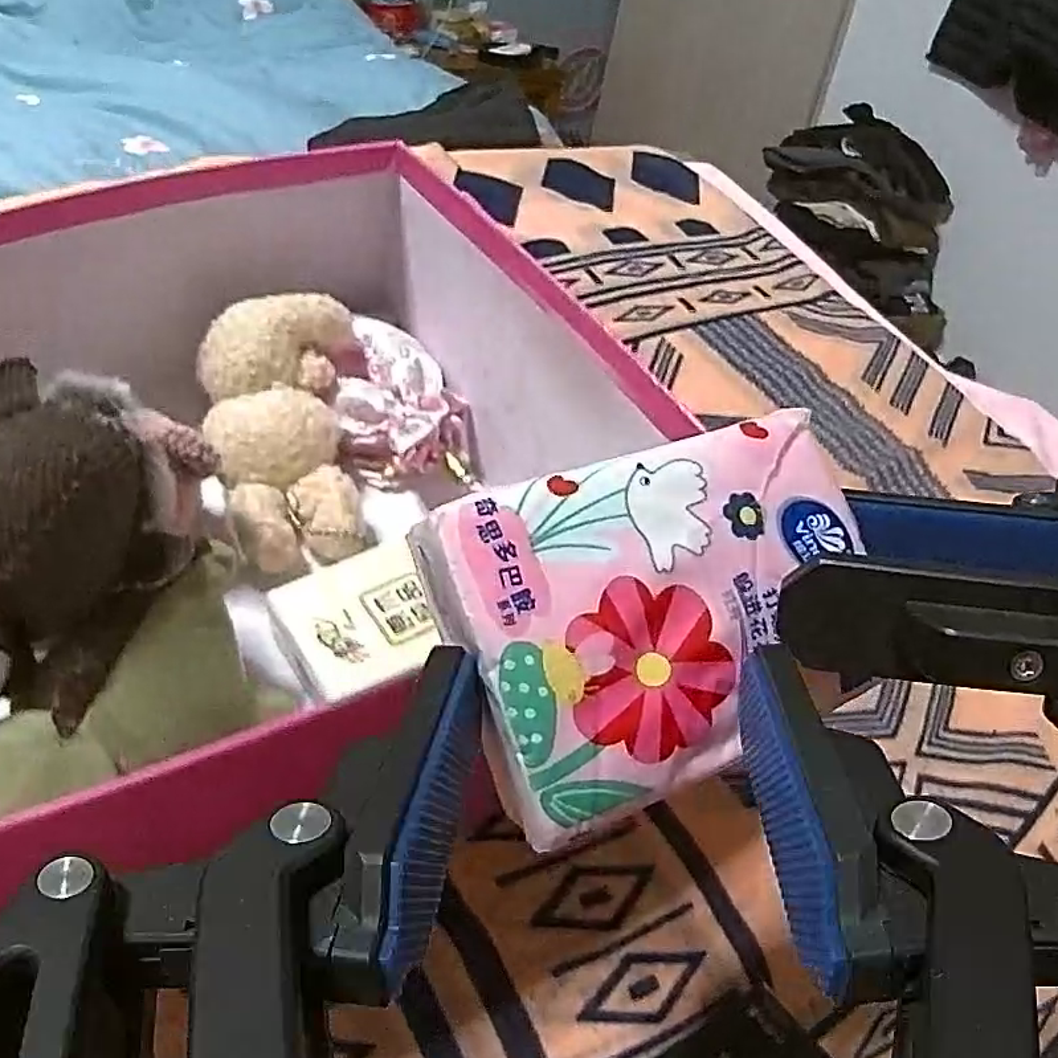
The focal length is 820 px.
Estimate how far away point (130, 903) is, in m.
0.064
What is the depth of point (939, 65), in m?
1.464
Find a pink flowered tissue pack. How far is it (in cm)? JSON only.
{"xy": [613, 593], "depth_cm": 11.9}
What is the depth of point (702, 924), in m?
0.218
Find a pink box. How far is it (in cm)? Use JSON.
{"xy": [114, 277], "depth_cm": 27.4}
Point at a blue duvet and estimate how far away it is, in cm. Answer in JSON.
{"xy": [11, 80], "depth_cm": 87.5}
